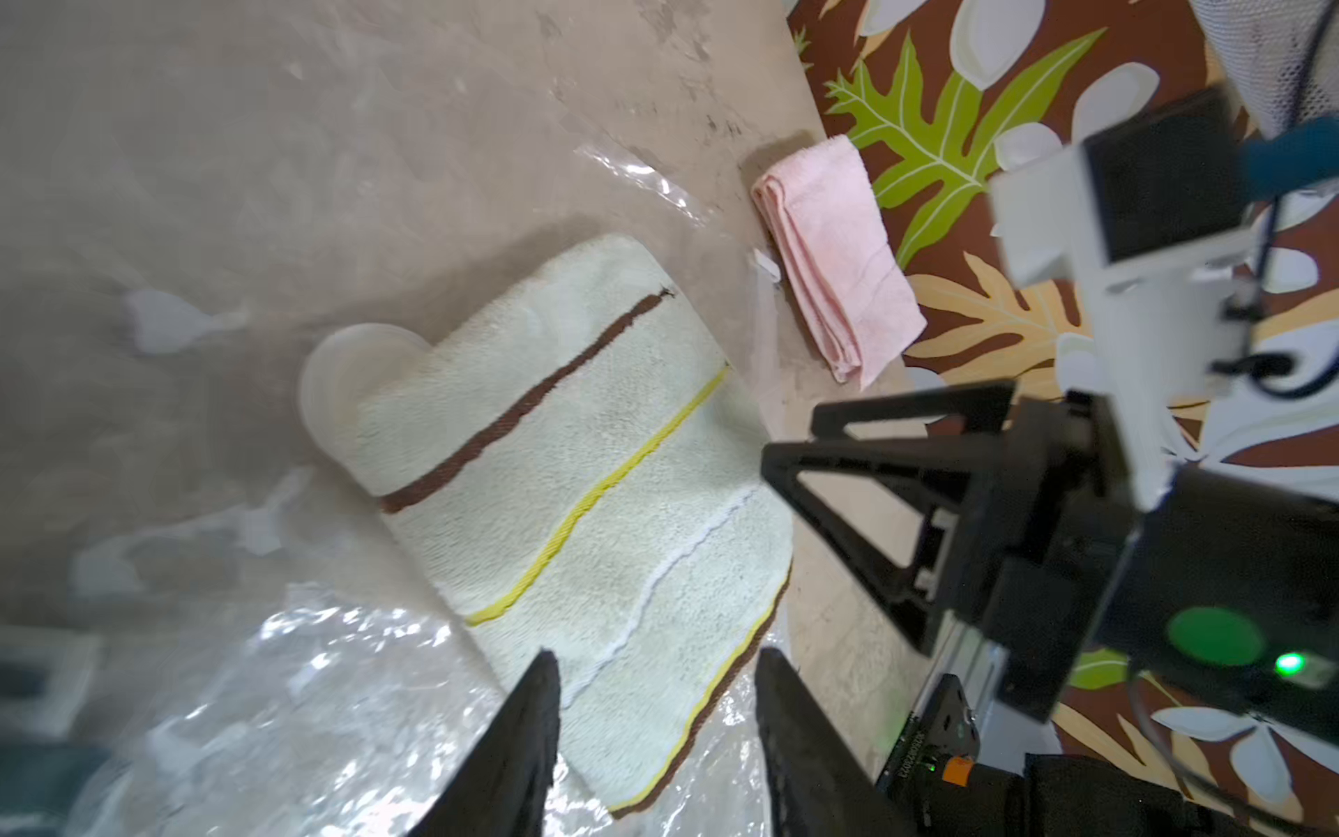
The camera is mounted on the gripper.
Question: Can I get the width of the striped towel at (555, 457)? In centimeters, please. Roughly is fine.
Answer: 16

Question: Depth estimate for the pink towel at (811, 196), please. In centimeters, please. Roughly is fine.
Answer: 39

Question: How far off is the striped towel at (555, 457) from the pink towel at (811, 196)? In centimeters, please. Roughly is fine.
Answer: 32

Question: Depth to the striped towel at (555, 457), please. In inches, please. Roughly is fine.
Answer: 7

